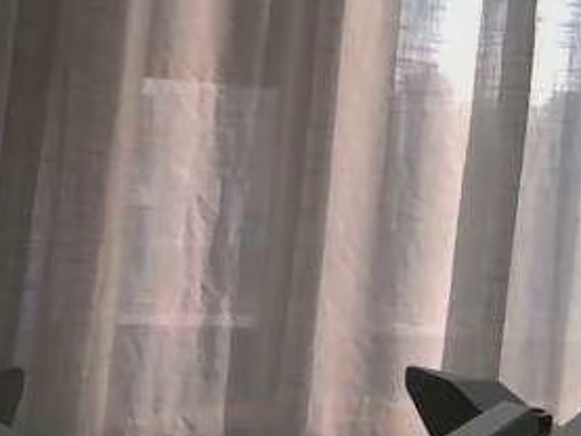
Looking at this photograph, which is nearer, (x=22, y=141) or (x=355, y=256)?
(x=22, y=141)

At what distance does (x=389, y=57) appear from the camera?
0.865m

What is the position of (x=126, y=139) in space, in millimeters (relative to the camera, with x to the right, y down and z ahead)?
(-160, -77, 796)

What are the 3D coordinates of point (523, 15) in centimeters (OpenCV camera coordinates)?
(23.5, -20.8, 88.2)

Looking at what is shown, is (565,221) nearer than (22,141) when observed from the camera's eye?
No

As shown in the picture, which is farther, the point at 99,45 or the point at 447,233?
the point at 447,233

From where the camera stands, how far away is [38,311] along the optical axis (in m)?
0.781

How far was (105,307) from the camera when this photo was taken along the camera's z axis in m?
0.814

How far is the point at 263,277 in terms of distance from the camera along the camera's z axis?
858 millimetres

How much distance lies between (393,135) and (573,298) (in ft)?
0.885

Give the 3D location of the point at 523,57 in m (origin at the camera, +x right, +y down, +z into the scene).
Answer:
(0.236, -0.166, 0.887)

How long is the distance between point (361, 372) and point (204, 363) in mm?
171

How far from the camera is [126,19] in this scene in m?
0.771

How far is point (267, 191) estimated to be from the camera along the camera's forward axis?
2.781 feet

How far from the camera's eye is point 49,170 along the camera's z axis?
2.509ft

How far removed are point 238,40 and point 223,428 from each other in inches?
15.74

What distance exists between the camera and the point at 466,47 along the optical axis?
0.884 metres

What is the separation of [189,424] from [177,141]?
0.294m

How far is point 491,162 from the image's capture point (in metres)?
0.900

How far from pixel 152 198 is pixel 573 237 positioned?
452 mm

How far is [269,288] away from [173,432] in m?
0.182
